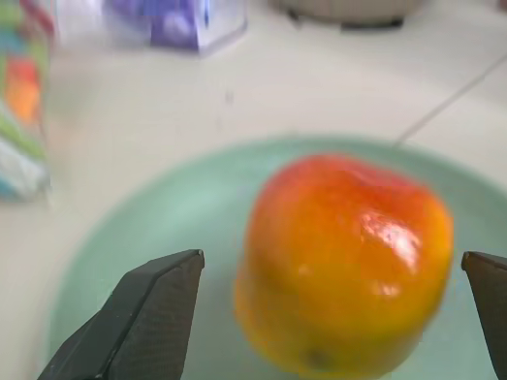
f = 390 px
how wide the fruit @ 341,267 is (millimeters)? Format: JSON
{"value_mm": 53}
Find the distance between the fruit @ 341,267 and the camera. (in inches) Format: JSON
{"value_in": 4}
